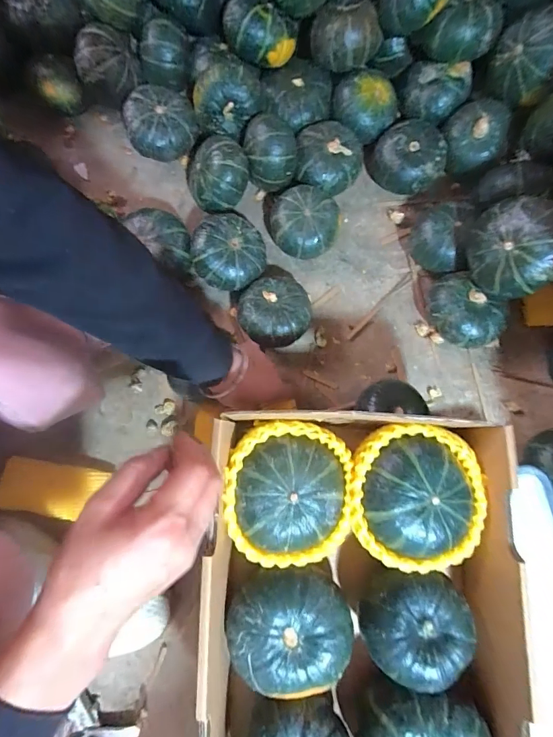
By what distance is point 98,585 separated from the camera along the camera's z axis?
0.201m

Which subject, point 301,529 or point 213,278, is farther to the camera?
point 213,278

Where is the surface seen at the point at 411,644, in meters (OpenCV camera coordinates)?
(0.110, 0.225, 0.307)

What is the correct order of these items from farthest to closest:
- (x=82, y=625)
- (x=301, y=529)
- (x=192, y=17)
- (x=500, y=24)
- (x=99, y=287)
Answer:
(x=192, y=17), (x=500, y=24), (x=301, y=529), (x=99, y=287), (x=82, y=625)

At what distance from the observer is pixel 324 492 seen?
33.5 centimetres

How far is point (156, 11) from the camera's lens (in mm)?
524

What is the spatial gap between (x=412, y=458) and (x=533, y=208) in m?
0.307

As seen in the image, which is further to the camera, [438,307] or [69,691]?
[438,307]

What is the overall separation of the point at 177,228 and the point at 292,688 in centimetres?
49.8

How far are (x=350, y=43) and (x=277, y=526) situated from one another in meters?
0.601

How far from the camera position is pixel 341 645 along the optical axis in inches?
12.46

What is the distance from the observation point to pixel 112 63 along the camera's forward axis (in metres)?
0.510

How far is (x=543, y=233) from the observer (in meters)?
0.394

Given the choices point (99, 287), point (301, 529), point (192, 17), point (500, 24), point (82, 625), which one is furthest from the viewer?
point (192, 17)

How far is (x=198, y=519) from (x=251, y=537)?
11.7cm

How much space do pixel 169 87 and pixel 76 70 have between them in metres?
0.123

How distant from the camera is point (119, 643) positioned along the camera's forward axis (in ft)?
1.414

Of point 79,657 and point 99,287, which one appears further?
point 99,287

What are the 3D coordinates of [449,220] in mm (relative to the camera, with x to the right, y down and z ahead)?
(222, -190, 482)

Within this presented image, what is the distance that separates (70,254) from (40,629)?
0.721 ft

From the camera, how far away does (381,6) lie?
18.23 inches

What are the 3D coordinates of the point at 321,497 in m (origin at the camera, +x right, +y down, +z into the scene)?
(0.040, 0.115, 0.334)

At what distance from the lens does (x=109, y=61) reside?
0.506 meters
